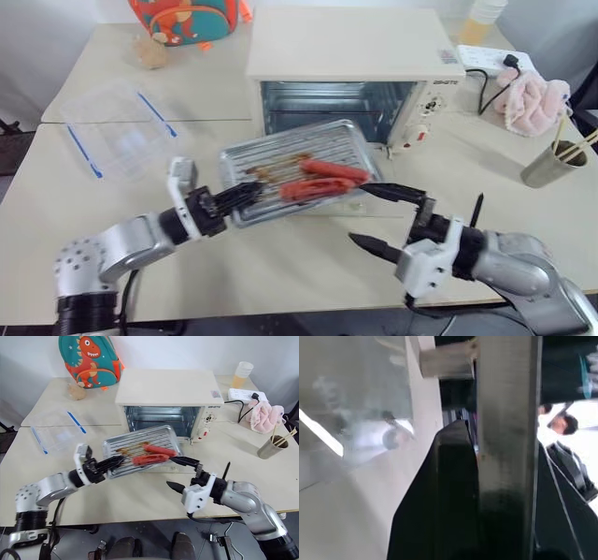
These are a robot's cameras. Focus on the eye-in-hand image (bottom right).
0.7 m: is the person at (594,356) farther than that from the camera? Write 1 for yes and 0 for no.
1
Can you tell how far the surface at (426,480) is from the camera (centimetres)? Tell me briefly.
Seen from the camera, the surface at (426,480) lies at a depth of 7.2 cm.
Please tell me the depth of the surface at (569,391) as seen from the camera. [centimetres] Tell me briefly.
The z-distance from the camera to the surface at (569,391) is 95.9 cm.
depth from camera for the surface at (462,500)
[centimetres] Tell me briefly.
In this image, the depth of the surface at (462,500) is roughly 6.7 cm.
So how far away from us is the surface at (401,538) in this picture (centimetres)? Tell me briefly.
The surface at (401,538) lies at roughly 6.4 cm from the camera.
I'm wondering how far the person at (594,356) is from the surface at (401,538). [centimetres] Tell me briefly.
The distance from the surface at (401,538) to the person at (594,356) is 95.8 cm.
